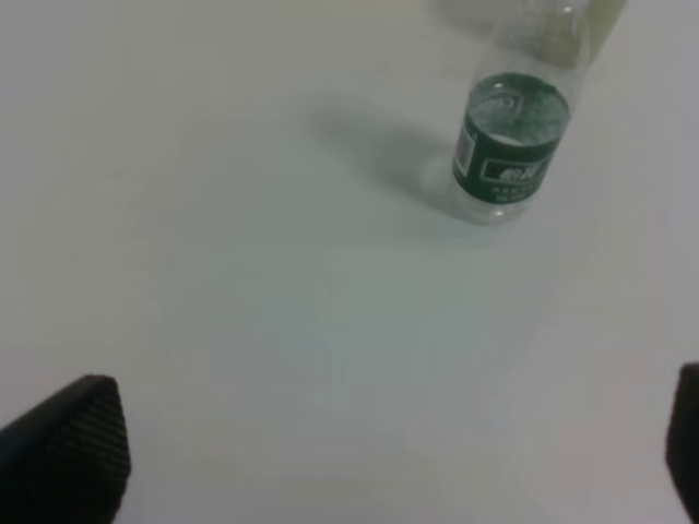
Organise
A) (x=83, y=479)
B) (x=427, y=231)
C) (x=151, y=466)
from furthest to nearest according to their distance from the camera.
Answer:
(x=427, y=231)
(x=151, y=466)
(x=83, y=479)

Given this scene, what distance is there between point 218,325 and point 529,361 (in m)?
0.163

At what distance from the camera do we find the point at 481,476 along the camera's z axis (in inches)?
12.16

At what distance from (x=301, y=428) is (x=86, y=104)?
27.1 centimetres

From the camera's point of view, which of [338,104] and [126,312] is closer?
[126,312]

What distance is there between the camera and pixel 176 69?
18.54 inches

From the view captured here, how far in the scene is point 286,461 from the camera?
0.306m

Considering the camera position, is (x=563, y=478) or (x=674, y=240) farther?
(x=674, y=240)

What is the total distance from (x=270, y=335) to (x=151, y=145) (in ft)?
0.531

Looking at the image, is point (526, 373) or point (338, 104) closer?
point (526, 373)

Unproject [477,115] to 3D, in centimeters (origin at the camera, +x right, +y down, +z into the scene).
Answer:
(6.3, -7.7, 34.0)

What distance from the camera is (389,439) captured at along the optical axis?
0.316m

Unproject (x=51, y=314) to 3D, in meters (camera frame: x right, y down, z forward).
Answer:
(-0.156, 0.025, 0.343)

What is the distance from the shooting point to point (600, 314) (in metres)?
0.368

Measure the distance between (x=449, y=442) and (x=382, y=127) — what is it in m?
0.223

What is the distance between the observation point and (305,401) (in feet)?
1.066

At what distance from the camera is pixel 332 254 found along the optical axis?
0.381 meters

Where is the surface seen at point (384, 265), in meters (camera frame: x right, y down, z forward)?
(0.017, 0.000, 0.379)

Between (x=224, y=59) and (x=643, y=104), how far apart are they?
0.304m

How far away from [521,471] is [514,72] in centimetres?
18.9

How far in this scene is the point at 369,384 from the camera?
1.092ft

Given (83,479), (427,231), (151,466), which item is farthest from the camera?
(427,231)

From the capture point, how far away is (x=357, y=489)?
0.986 feet
